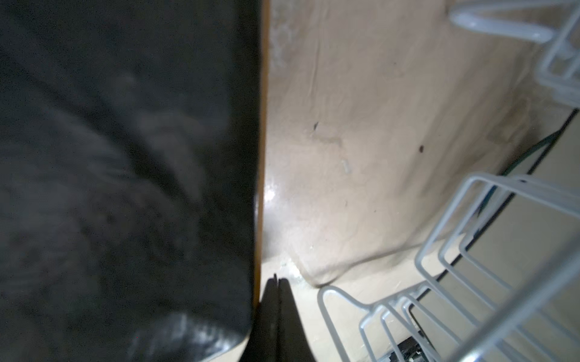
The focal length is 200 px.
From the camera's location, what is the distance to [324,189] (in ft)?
0.31

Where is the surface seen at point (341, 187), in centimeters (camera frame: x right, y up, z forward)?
(3.1, -0.6, 10.0)

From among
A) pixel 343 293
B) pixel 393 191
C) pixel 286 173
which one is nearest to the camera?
pixel 286 173

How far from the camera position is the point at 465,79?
0.320 feet

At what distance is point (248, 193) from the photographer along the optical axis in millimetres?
74

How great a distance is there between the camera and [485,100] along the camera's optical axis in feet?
0.37

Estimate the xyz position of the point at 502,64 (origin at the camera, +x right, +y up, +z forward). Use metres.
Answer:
(0.114, 0.053, 0.103)

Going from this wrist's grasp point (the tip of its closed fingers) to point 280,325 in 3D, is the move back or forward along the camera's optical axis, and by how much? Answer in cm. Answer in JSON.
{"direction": "back", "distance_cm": 2.7}

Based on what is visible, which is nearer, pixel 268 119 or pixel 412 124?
pixel 268 119

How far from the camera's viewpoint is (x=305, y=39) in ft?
0.20

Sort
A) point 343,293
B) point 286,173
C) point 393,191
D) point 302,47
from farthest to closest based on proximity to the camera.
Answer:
1. point 343,293
2. point 393,191
3. point 286,173
4. point 302,47

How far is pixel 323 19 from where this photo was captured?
6.0cm

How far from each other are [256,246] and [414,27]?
100mm

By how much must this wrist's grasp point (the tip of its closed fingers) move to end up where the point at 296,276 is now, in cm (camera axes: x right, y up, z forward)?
(1.2, -0.7, 2.9)

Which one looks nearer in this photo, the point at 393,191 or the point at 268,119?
the point at 268,119

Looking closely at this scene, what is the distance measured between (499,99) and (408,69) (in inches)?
3.35

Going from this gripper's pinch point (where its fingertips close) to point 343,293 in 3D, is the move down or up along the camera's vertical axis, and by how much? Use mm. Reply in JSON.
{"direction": "down", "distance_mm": 32}

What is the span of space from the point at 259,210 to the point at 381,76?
0.07 metres

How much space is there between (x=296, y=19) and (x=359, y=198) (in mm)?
85

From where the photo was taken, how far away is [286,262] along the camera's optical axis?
0.11m

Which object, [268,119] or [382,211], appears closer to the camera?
[268,119]

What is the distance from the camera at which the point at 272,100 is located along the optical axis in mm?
65

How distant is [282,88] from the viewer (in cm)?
6.5

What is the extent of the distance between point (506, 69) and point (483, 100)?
0.62 inches

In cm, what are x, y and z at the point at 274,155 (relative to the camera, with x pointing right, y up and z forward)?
(-0.2, 0.7, 7.5)

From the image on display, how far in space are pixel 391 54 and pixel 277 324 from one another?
9.8cm

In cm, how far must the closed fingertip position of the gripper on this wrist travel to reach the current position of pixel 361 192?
6.3
